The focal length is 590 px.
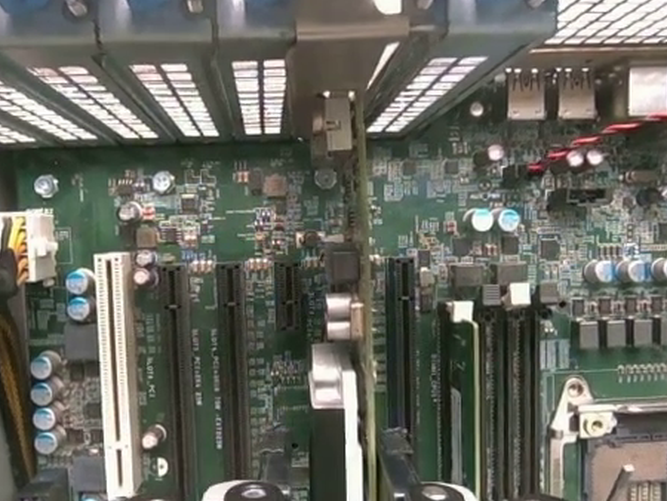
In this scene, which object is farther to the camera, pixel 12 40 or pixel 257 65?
pixel 257 65

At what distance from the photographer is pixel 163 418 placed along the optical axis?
0.678 ft

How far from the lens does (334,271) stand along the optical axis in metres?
0.157

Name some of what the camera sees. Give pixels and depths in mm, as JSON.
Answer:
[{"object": "CPU socket", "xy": [646, 473], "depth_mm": 225}, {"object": "gpu", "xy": [335, 451], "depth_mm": 144}]

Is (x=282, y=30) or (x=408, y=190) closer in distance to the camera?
(x=282, y=30)

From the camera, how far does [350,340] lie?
0.504ft

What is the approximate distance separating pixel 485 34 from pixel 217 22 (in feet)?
0.158

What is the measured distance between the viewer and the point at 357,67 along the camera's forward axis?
0.120m

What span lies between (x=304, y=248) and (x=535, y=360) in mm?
94

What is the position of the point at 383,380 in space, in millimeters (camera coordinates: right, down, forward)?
(18, 48, 215)

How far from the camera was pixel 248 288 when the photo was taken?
0.691ft

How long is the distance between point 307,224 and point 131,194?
0.064 m

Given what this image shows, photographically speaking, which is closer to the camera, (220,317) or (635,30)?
(635,30)

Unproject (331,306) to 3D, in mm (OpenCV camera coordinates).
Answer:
(-1, 15, 153)

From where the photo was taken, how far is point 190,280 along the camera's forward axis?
20.8 cm

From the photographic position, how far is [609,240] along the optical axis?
0.225 meters

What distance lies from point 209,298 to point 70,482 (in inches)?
3.30

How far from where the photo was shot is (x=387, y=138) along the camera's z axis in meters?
0.215
